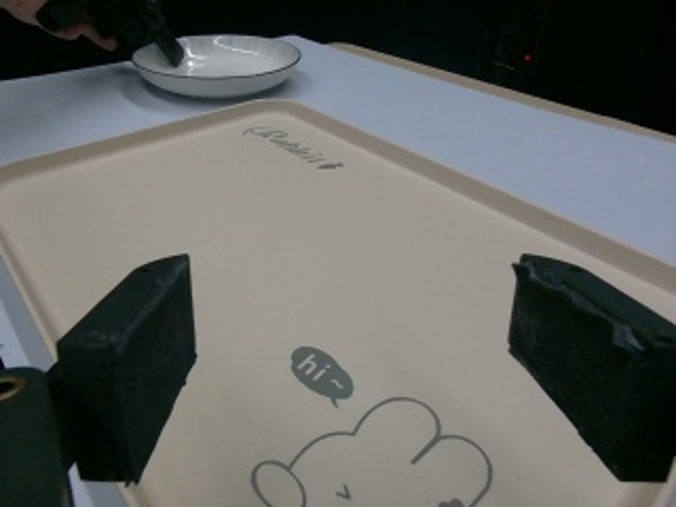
What's the spatial distance between pixel column 484, row 328 and pixel column 381, row 125? [centimeters] Format: JSON
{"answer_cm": 27}
Pick the farther one: pixel column 408, row 34 or pixel column 457, row 233. Format: JSON
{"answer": "pixel column 408, row 34"}
farther from camera: pixel column 484, row 328 or pixel column 381, row 125? Format: JSON
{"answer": "pixel column 381, row 125"}
If you measured straight from pixel column 406, row 26 to pixel column 655, row 457 with a ruler, what would you get? [centimeters] Format: JSON
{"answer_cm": 163}
How far from the camera would you say pixel column 539, row 159 is? [centimeters] Format: JSON
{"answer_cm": 38}
